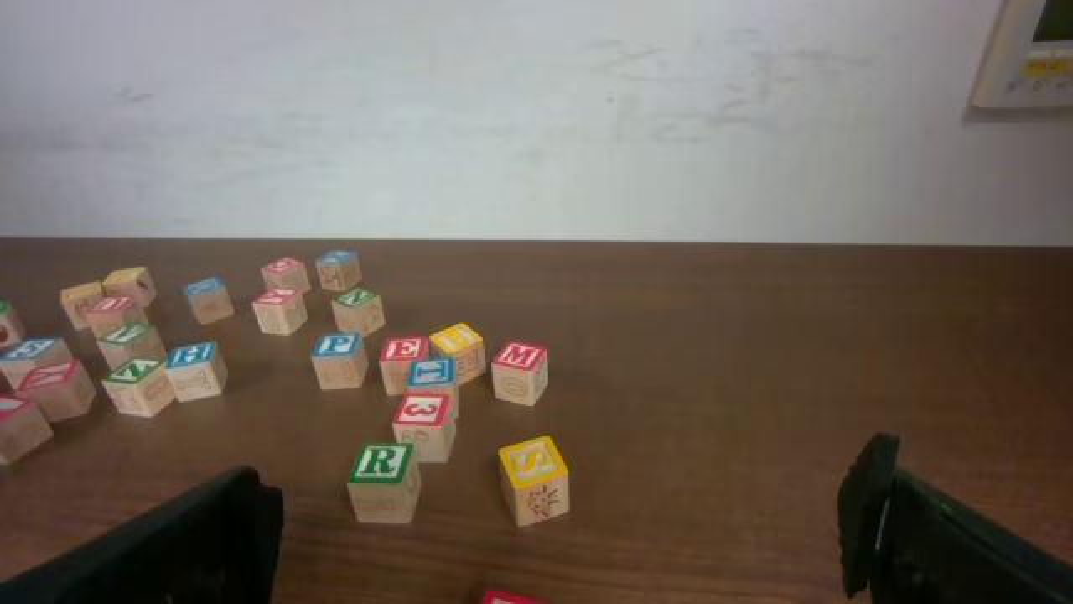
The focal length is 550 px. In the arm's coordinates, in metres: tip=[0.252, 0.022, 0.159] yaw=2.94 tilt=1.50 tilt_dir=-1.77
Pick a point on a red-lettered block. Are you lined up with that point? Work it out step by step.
Red-lettered block: at (57, 386)
Going straight down, the gripper lands: below the image
Offset right in the image ≈ -0.344 m
Offset up in the image ≈ 0.235 m
Image right, in the arm's axes = (cos(yaw), sin(yaw)) = (cos(2.94), sin(2.94)) = (-0.980, 0.200)
Image up, in the arm's axes = (-sin(yaw), cos(yaw)) = (-0.200, -0.980)
Move = offset right · image right + offset up · image up = -0.344 · (-0.980, 0.200) + 0.235 · (-0.200, -0.980) = (0.290, -0.299) m
Goal = tip + move = (0.252, 0.022) + (0.290, -0.299) = (0.542, -0.277) m
Length of the move = √(0.290² + (-0.299)²) = 0.417 m
Lined up (within 0.02 m)? 0.417 ≥ 0.02, so no
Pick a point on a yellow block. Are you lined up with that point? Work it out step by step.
Yellow block: at (533, 463)
Going straight down, the gripper lands: below the image
Offset right in the image ≈ -0.008 m
Offset up in the image ≈ 0.147 m
Image right, in the arm's axes = (cos(yaw), sin(yaw)) = (cos(2.94), sin(2.94)) = (-0.980, 0.200)
Image up, in the arm's axes = (-sin(yaw), cos(yaw)) = (-0.200, -0.980)
Move = offset right · image right + offset up · image up = -0.008 · (-0.980, 0.200) + 0.147 · (-0.200, -0.980) = (-0.022, -0.146) m
Goal = tip + move = (0.252, 0.022) + (-0.022, -0.146) = (0.230, -0.124) m
Length of the move = √((-0.022)² + (-0.146)²) = 0.148 m
Lined up (within 0.02 m)? 0.148 ≥ 0.02, so no
